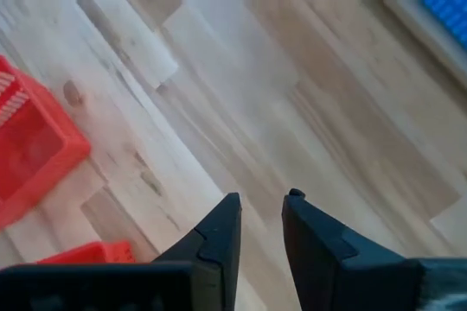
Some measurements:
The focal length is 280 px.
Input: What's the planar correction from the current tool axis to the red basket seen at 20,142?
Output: 0.250 metres to the left, 0.038 metres down.
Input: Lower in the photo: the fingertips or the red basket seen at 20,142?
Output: The fingertips.
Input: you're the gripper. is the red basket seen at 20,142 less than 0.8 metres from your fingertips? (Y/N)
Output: Y.
